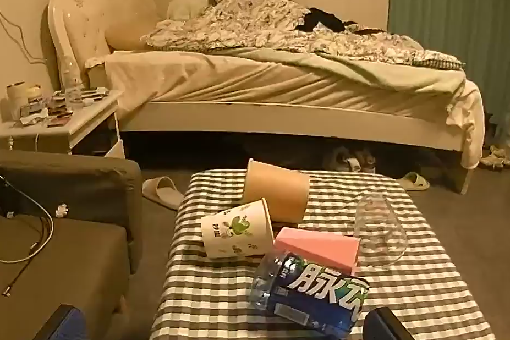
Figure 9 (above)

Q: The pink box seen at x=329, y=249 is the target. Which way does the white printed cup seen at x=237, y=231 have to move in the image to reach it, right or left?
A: right
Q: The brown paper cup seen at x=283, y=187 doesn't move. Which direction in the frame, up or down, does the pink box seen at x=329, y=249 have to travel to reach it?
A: up
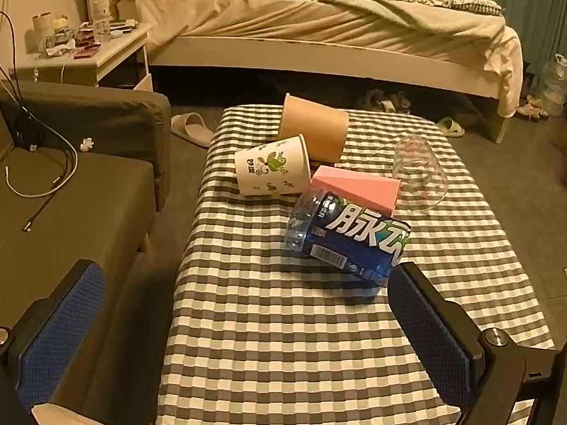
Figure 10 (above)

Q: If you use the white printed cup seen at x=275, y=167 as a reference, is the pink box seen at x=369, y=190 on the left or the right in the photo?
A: right
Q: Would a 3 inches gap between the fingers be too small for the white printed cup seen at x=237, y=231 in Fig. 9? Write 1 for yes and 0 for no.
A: 0
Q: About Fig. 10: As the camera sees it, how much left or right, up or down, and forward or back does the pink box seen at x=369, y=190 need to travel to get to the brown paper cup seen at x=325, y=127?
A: left: 1.1 inches, then up: 2.9 inches, then forward: 3.3 inches
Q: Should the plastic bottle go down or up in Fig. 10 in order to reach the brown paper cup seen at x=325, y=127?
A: up
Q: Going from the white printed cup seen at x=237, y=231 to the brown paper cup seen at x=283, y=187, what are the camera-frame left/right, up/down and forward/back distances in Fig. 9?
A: right: 2.5 inches, then up: 2.2 inches, then forward: 2.2 inches
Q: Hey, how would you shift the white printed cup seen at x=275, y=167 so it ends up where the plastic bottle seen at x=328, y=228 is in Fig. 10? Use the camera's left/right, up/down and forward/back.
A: right: 1.6 inches, then down: 2.1 inches, then back: 3.1 inches
